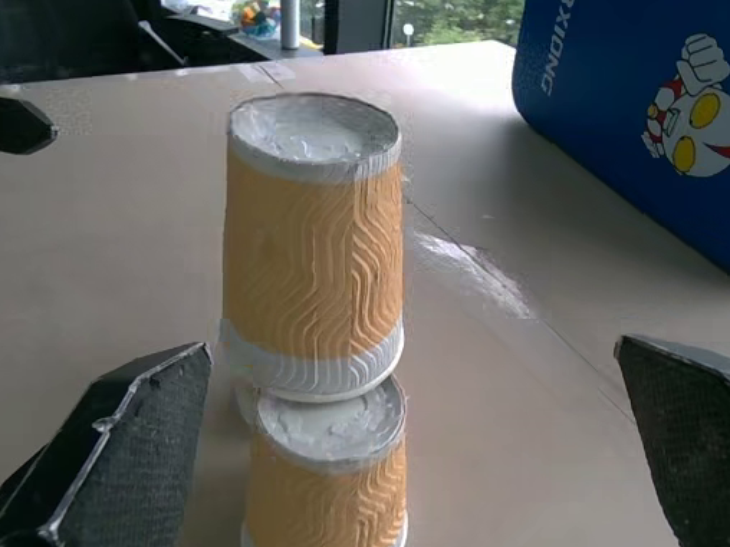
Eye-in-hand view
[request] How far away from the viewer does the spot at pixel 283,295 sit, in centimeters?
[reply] I'd say 16.8 centimeters.
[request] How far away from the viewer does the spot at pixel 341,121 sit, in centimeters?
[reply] I'd say 17.3 centimeters.
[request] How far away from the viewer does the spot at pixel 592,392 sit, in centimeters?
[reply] I'd say 31.1 centimeters.
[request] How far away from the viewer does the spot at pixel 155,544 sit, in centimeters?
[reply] I'd say 7.5 centimeters.
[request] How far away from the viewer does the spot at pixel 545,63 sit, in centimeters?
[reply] I'd say 53.6 centimeters.
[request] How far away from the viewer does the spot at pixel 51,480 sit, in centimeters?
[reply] I'd say 6.0 centimeters.
